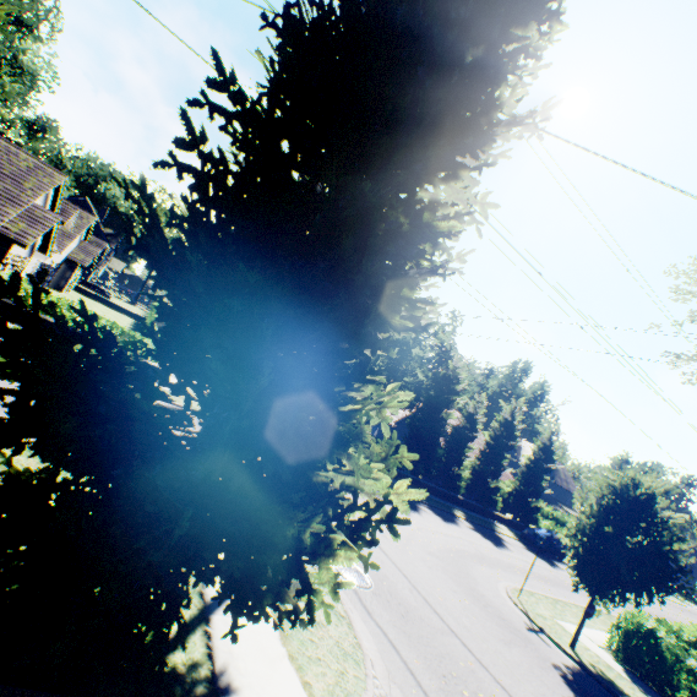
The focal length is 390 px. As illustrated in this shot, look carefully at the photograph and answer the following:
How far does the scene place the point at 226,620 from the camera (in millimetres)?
6058

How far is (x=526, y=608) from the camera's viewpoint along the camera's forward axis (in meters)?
14.0

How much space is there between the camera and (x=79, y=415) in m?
3.76

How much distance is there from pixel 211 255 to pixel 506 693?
33.7 feet

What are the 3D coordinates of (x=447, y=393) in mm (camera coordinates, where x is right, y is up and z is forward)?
(7950, -3642, 30892)

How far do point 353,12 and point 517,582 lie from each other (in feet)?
68.8

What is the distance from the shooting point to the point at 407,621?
9.01m

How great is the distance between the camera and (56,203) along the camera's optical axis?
25745 mm

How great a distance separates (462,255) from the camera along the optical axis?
558 centimetres

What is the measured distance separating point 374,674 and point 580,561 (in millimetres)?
10076

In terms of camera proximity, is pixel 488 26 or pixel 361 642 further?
pixel 361 642

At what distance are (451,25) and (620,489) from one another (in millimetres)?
14264

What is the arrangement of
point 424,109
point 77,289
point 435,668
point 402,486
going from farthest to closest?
point 77,289 → point 435,668 → point 424,109 → point 402,486

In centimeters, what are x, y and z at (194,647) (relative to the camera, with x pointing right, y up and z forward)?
(-207, -404, 528)

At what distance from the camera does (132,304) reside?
7385 centimetres

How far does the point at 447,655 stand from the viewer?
27.4 feet

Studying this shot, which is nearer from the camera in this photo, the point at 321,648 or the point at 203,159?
the point at 203,159

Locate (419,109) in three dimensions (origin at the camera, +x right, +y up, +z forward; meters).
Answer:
(0.98, 3.25, 5.38)

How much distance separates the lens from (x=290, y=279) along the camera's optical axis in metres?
4.00

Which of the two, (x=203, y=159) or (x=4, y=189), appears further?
(x=4, y=189)

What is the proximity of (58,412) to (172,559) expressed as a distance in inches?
71.7

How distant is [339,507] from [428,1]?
18.1 ft

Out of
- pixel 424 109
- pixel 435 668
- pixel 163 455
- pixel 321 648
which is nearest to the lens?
pixel 163 455
